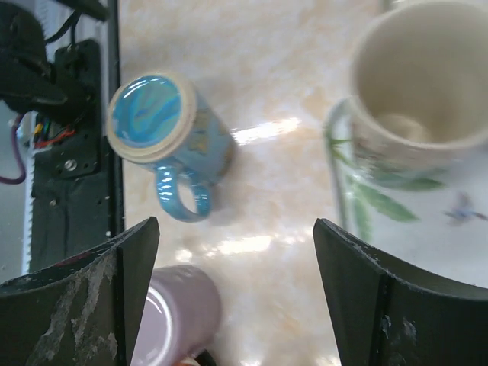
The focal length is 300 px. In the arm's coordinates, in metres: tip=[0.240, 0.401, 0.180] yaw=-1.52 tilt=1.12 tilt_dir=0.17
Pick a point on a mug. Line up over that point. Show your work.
Mug: pixel (163, 127)
Where the gripper would land: (275, 242)
Error right in the image ≈ -0.074 m
Error up in the image ≈ 0.084 m
Image right, in the arm's axes = (cos(yaw), sin(yaw)) = (cos(-1.52), sin(-1.52)) = (0.051, -0.999)
Image up, in the arm's axes = (-sin(yaw), cos(yaw)) = (0.999, 0.051)
Move = error right × image right + error up × image up = -0.074 × (0.051, -0.999) + 0.084 × (0.999, 0.051) = (0.080, 0.078) m
Goal = tip + move = (0.240, 0.401) + (0.080, 0.078) = (0.320, 0.479) m
Distance to move = √(0.080² + 0.078²) = 0.112 m
Lined up already (within 0.02 m)? 0.112 ≥ 0.02, so no
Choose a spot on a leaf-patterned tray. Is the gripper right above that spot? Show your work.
Leaf-patterned tray: pixel (429, 221)
Where the gripper would land: (275, 242)
Error right in the image ≈ 0.143 m
Error up in the image ≈ 0.017 m
Image right, in the arm's axes = (cos(yaw), sin(yaw)) = (cos(-1.52), sin(-1.52)) = (0.051, -0.999)
Image up, in the arm's axes = (-sin(yaw), cos(yaw)) = (0.999, 0.051)
Move = error right × image right + error up × image up = 0.143 × (0.051, -0.999) + 0.017 × (0.999, 0.051) = (0.024, -0.142) m
Goal = tip + move = (0.240, 0.401) + (0.024, -0.142) = (0.264, 0.259) m
Distance to move = √(0.024² + (-0.142)²) = 0.144 m
Lined up (within 0.02 m)? 0.144 ≥ 0.02, so no
